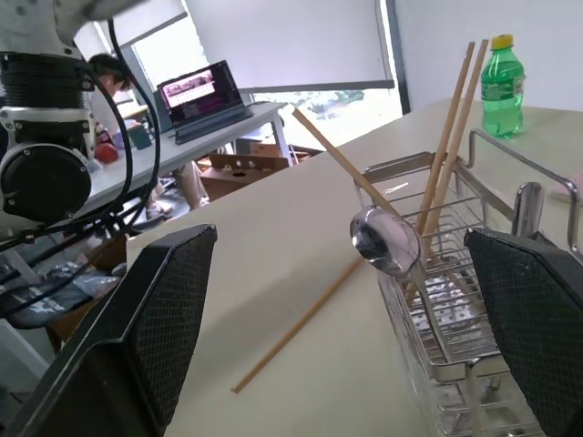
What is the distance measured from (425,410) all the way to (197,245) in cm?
26.9

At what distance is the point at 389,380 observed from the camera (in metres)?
0.30

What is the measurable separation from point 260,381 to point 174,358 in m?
0.30

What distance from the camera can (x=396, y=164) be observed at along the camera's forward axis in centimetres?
29.7

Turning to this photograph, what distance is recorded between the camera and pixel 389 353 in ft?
1.08

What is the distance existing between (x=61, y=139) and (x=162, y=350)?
281 mm

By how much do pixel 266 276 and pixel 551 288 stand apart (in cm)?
42.9

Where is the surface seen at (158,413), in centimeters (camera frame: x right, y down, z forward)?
(-2.4, 3.6, 6.5)

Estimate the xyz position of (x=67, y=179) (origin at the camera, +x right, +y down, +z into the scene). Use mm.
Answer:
(-170, -30, 277)

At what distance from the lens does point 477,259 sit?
0.10 meters

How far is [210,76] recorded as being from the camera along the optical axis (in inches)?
57.45

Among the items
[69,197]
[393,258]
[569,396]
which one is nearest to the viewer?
[569,396]

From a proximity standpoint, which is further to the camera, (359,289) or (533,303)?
(359,289)

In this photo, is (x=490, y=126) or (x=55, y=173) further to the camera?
(x=490, y=126)

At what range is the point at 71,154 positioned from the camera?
0.28 metres

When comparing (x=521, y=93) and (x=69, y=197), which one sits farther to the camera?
(x=521, y=93)

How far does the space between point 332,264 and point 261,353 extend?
14.7 cm

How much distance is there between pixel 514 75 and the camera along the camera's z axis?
0.56 m

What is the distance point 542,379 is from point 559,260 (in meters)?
0.02

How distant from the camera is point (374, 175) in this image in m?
0.30

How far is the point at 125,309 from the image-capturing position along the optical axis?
6.0cm

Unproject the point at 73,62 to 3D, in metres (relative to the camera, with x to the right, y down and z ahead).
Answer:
(-0.166, -0.121, 0.276)

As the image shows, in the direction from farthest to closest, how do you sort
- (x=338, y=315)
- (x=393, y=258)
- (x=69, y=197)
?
(x=338, y=315)
(x=69, y=197)
(x=393, y=258)
